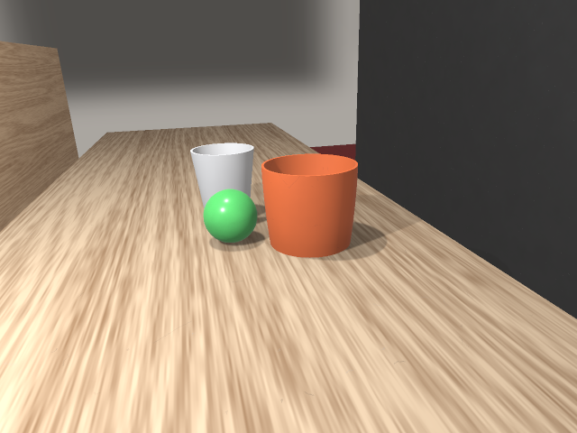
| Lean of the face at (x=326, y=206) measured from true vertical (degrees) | 3° |
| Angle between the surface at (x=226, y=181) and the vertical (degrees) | 7° |
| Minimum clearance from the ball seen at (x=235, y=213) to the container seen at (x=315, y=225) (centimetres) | 1.1 cm |
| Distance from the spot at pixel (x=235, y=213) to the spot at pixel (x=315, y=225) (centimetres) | 9.6 cm |
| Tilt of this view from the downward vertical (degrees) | 70° |
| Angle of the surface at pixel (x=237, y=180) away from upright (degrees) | 7° |
